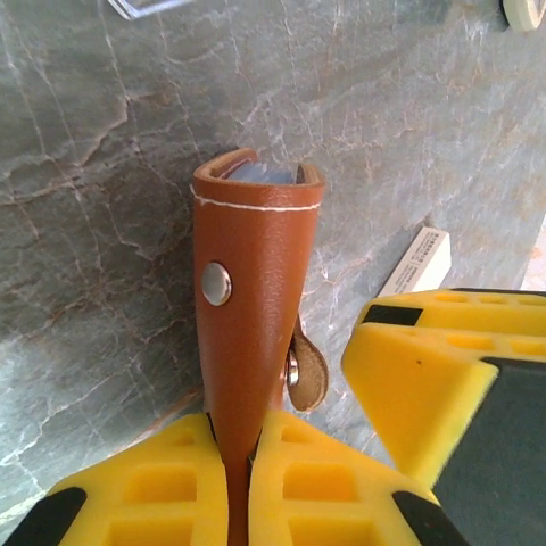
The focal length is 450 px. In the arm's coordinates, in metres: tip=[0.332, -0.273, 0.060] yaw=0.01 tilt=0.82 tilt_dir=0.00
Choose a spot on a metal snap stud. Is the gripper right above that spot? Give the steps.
Metal snap stud: at (216, 284)
Spot straight below the gripper: (112, 351)
Offset right in the picture ≈ -0.009 m, after correcting for the viewing angle (in raw pixels, the point is right of the landing spot)
Offset up in the picture ≈ 0.042 m
Picture right, in the arm's axes = (cos(yaw), sin(yaw)) = (cos(0.01), sin(0.01)) = (1.000, 0.010)
Picture up, in the arm's axes = (-sin(yaw), cos(yaw)) = (-0.010, 1.000)
Move = offset right × picture right + offset up × picture up = -0.009 × (1.000, 0.010) + 0.042 × (-0.010, 1.000) = (-0.009, 0.042) m
Target = tip + move = (0.332, -0.273) + (-0.009, 0.042) = (0.323, -0.231) m
Length of the move = √((-0.009)² + 0.042²) = 0.043 m
Lined up (within 0.02 m)? 0.043 ≥ 0.02, so no
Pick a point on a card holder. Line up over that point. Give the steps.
Card holder: at (254, 296)
Spot straight below the gripper: (112, 351)
Offset right in the picture ≈ -0.006 m, after correcting for the viewing angle (in raw pixels, the point is right of the landing spot)
Offset up in the picture ≈ 0.041 m
Picture right, in the arm's axes = (cos(yaw), sin(yaw)) = (cos(0.01), sin(0.01)) = (1.000, 0.010)
Picture up, in the arm's axes = (-sin(yaw), cos(yaw)) = (-0.010, 1.000)
Move = offset right × picture right + offset up × picture up = -0.006 × (1.000, 0.010) + 0.041 × (-0.010, 1.000) = (-0.006, 0.041) m
Target = tip + move = (0.332, -0.273) + (-0.006, 0.041) = (0.326, -0.232) m
Length of the move = √((-0.006)² + 0.041²) = 0.041 m
Lined up to begin with (within 0.02 m)? 0.041 ≥ 0.02, so no
